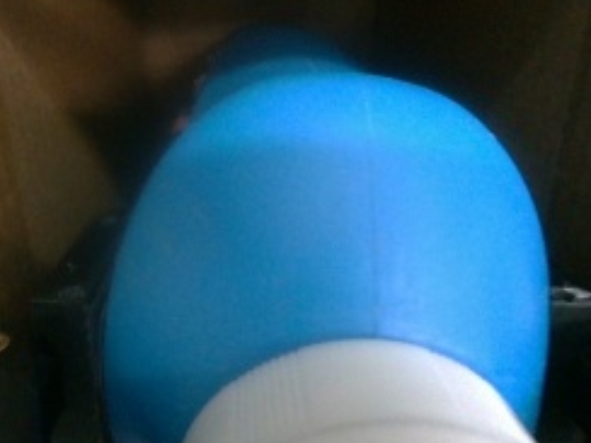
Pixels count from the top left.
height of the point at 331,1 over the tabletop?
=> About 0.0 centimetres.
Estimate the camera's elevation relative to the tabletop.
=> About 22.4 centimetres.
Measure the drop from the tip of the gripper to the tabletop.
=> About 12.1 centimetres.
